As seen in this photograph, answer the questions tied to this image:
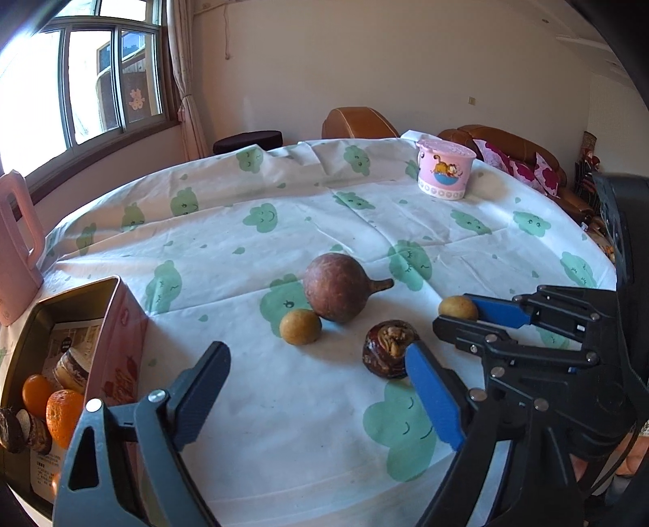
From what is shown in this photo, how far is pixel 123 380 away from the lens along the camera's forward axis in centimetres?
11.6

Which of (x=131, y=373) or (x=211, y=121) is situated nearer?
(x=131, y=373)

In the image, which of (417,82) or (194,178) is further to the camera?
(417,82)

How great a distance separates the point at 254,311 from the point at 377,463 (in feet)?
0.450

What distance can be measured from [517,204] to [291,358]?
1.298 ft

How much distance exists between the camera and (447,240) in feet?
0.833

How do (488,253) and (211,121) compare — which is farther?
(211,121)

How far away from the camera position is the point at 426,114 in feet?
6.327

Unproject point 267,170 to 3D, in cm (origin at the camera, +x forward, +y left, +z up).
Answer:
(34.3, 7.4, 16.1)

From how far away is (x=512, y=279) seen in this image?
202mm

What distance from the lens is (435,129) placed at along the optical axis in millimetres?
2025

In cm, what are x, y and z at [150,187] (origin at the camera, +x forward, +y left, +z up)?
(30.4, 26.1, 14.0)

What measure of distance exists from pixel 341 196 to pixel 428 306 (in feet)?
0.704

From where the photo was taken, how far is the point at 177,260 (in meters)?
0.235

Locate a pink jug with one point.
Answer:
(16, 243)

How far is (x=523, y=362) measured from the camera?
0.268 feet

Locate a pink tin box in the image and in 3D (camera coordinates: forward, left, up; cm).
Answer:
(122,344), at (12.9, 13.6, -4.7)

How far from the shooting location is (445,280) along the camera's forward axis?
7.99 inches

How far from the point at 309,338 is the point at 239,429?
2.85 inches

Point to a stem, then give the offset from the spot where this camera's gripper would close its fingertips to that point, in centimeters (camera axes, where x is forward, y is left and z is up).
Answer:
[381,285], offset (2.9, -4.2, 2.9)

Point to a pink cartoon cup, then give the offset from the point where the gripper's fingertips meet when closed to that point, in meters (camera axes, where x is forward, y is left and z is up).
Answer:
[445,171], offset (0.182, -0.193, 0.195)
